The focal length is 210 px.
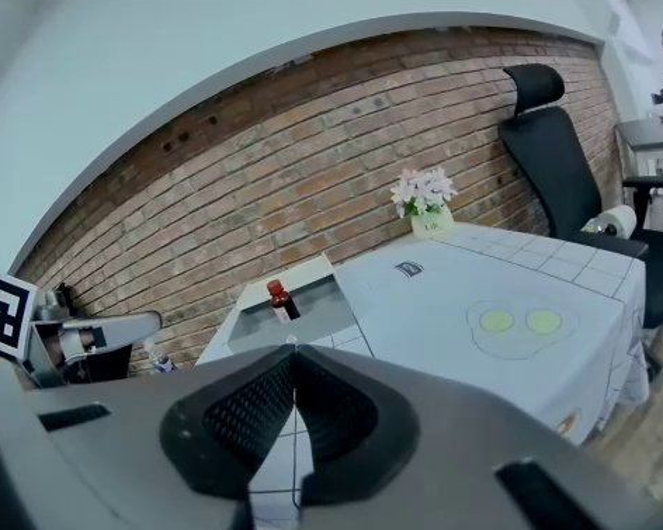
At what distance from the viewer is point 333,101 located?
0.585 m

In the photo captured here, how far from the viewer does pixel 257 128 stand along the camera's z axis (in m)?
0.578

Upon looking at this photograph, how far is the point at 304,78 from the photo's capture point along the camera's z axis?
549mm

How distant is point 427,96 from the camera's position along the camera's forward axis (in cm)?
61.3

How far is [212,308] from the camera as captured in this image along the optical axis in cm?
72.0

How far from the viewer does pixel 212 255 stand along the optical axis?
26.33 inches

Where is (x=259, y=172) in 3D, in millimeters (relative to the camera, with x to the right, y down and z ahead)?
(-228, -300, 617)

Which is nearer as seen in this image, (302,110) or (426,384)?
(426,384)

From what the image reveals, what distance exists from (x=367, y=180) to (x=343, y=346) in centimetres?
52.9

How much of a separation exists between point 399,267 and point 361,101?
1.798 ft

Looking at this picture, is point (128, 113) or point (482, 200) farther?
point (482, 200)

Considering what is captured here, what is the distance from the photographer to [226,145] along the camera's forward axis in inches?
22.75

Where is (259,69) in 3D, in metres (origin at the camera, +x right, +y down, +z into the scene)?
(-0.200, -0.604, 0.474)

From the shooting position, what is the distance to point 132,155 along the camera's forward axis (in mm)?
523

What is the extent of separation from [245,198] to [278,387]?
0.659m

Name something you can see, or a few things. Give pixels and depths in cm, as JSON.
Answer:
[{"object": "bottle", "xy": [278, 298], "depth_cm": 42.3}]

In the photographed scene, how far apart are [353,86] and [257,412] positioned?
830 millimetres

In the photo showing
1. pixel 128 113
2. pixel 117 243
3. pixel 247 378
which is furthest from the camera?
pixel 117 243
